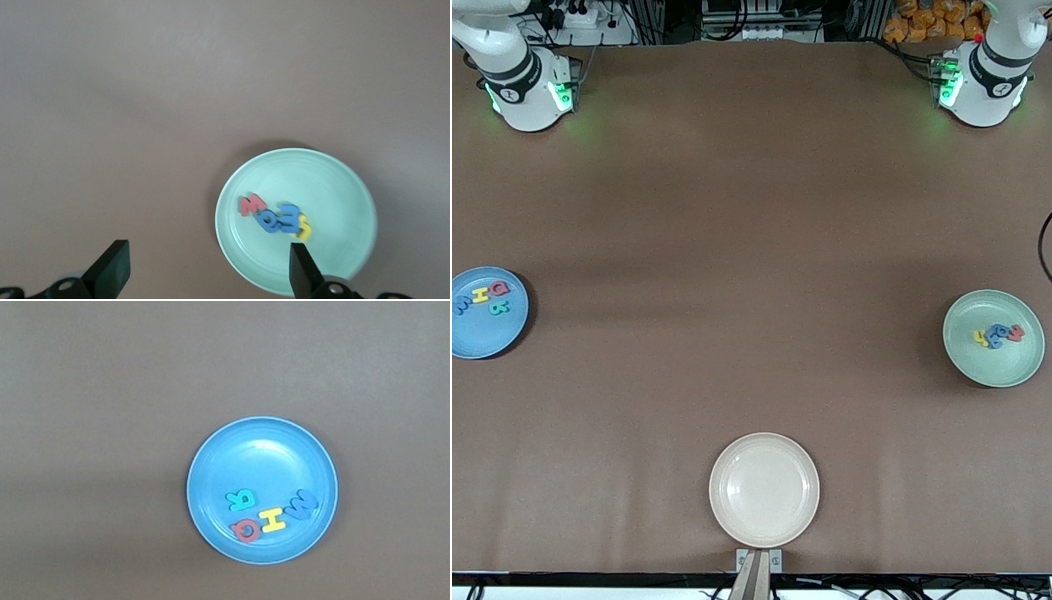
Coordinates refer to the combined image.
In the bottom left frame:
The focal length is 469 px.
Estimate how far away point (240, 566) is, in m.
0.66
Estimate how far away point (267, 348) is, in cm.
60.3
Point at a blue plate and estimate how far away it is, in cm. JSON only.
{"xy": [258, 457], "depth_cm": 62.2}
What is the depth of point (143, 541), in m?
0.65
